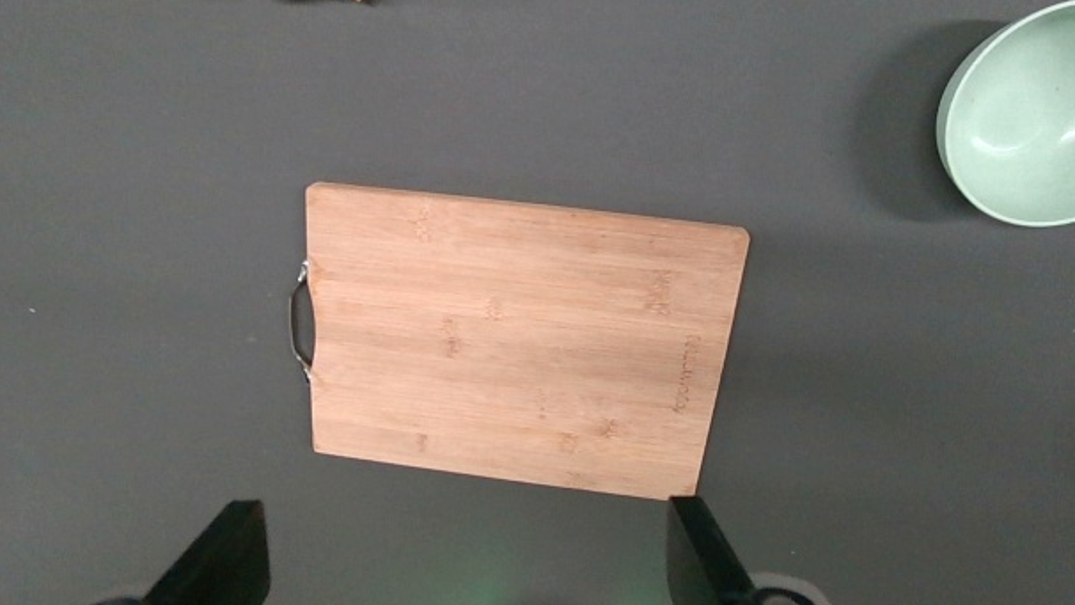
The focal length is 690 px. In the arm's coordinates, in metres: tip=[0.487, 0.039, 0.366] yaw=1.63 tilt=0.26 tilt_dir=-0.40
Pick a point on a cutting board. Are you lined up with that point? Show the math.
Cutting board: pixel (540, 345)
Going straight down, the gripper lands at: (556, 211)
Error right in the picture ≈ -0.012 m
Error up in the picture ≈ -0.107 m
Picture right, in the arm's axes = (cos(yaw), sin(yaw)) = (cos(1.63), sin(1.63)) = (-0.059, 0.998)
Picture up, in the arm's axes = (-sin(yaw), cos(yaw)) = (-0.998, -0.059)
Move = error right × picture right + error up × picture up = -0.012 × (-0.059, 0.998) + (-0.107) × (-0.998, -0.059) = (0.107, -0.006) m
Target = tip + move = (0.487, 0.039) + (0.107, -0.006) = (0.594, 0.033) m
Length of the move = √(0.107² + (-0.006)²) = 0.107 m
Lined up (within 0.02 m)? 0.107 ≥ 0.02, so no
